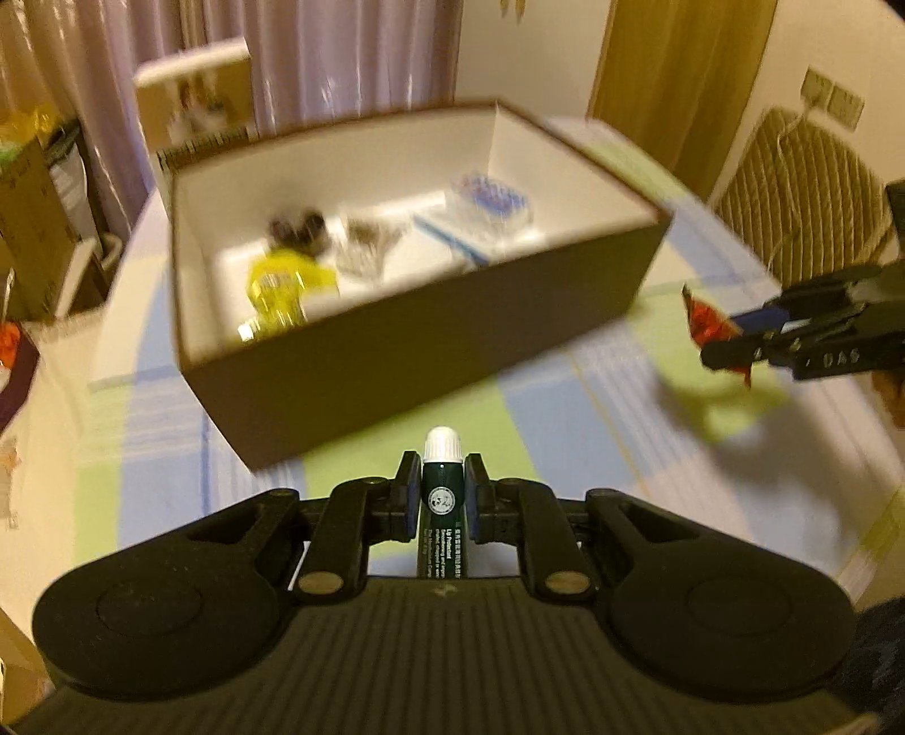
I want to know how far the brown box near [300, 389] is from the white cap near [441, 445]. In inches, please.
3.9

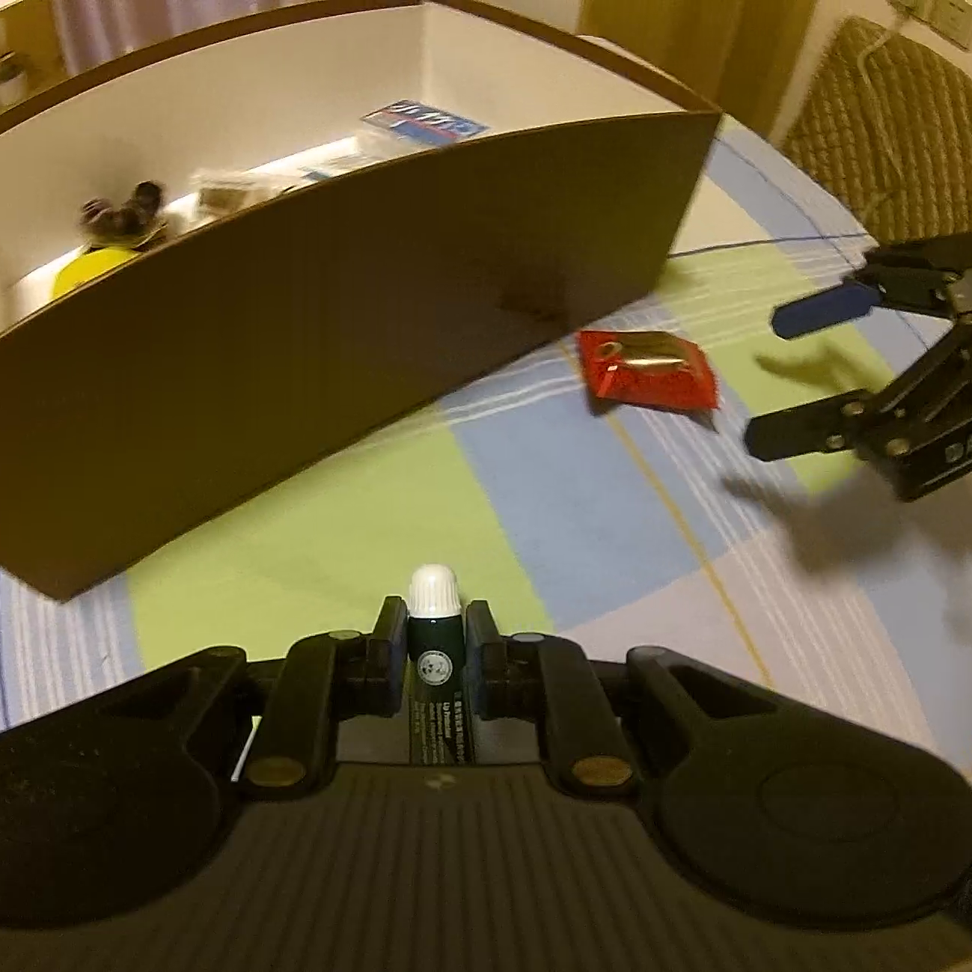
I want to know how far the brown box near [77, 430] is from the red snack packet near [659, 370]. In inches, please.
8.7

